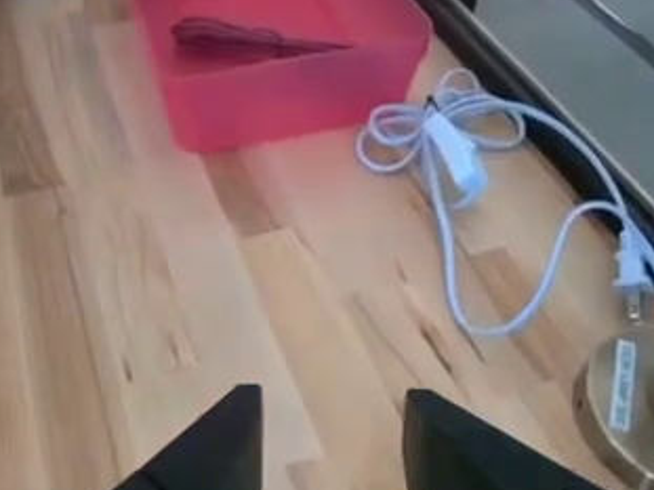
Please report how much more distance separates the camera from point (404, 93) than from point (316, 383). A rough figure will do.
Point (404, 93) sits 14 centimetres further back.

Please report how much more distance separates the camera from point (537, 184) than from point (118, 327). A rough figure will do.
Point (537, 184) sits 10 centimetres further back.

Please report how much more distance separates the camera from point (581, 181) than from point (350, 388). A rough figure will do.
Point (581, 181) sits 11 centimetres further back.

Distance of point (228, 247) from camera < 86 centimetres?
Yes.

